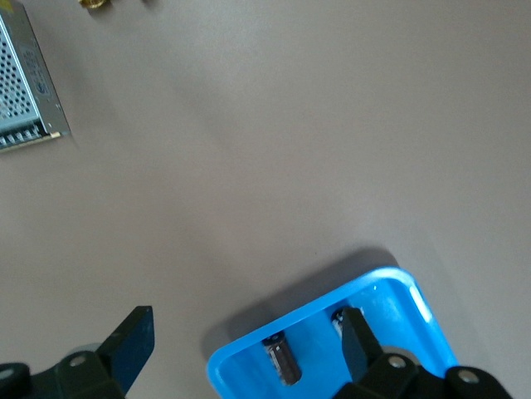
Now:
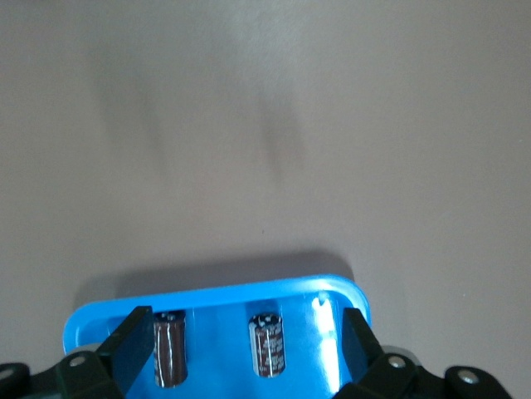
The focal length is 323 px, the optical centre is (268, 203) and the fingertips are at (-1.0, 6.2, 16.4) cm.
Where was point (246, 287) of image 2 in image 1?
[320, 299]
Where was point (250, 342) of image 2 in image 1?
[339, 334]
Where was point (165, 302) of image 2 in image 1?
[269, 331]
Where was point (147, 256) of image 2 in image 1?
[240, 301]
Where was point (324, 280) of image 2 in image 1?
[376, 274]
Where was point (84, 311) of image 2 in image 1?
[215, 357]
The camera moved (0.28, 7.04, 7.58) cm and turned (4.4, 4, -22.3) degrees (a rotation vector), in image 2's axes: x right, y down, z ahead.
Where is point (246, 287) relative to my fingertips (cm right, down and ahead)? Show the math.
In image 1: (320, 299)
Lens distortion: small
Without the rotation = (320, 299) rotated by (-4.4, -4, 22.3) degrees = (253, 334)
Shift in y = 334 − 287 = 47 px
Pixels from centre = 334 − 203 = 131 px
Depth = (focal length × move down − pixels from centre × move ahead) / shift = (323 × 7.04 − 131 × 7.58) / 47 = (2273.92 − 992.98) / 47 = 1280.94 / 47 = 27.3 cm
Right of the camera = (x − centre x) × depth / focal length = (246 − 268) × 27.3 / 323 = -1.9 cm
Down from the camera = (y − centre y) × depth / focal length = (287 − 203) × 27.3 / 323 = 7.1 cm
From the fingertips = (right, down, depth) − fingertips = (-1.9, 7.1, 27.3) − (-1.0, 6.2, 16.4) = (-0.9, 0.9, 10.9) cm
Would closing now pinch that exact spot? no
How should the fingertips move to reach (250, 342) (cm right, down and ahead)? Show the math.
In image 1: (339, 334)
Lens distortion: small
Without the rotation = (339, 334) rotated by (-4.4, -4, 22.3) degrees = (257, 376)
Shift in y = 376 − 342 = 34 px
Pixels from centre = 376 − 203 = 173 px
Depth = (focal length × move down − pixels from centre × move ahead) / shift = (323 × 7.04 − 173 × 7.58) / 34 = (2273.92 − 1311.34) / 34 = 962.58 / 34 = 28.3 cm
Right of the camera = (x − centre x) × depth / focal length = (250 − 268) × 28.3 / 323 = -1.6 cm
Down from the camera = (y − centre y) × depth / focal length = (342 − 203) × 28.3 / 323 = 12.2 cm
From the fingertips = (right, down, depth) − fingertips = (-1.6, 12.2, 28.3) − (-1.0, 6.2, 16.4) = (-0.6, 6.0, 11.9) cm
Would closing now pinch that exact spot? no
